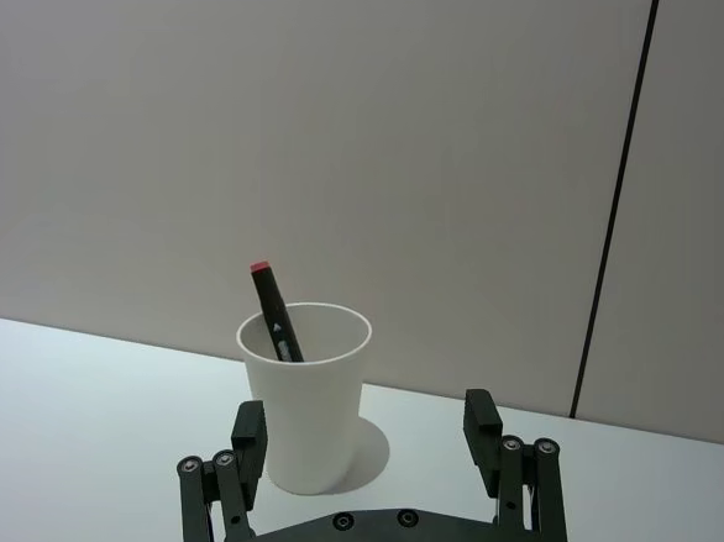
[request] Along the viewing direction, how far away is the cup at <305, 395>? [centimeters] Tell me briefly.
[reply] Somewhere near 28.8 cm.
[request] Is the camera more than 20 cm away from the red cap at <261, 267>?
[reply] Yes.
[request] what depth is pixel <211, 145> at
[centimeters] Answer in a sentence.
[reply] Pixel <211, 145> sits about 42.0 cm away.
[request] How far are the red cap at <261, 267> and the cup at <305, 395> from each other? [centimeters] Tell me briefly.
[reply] Best guess: 9.8 cm.
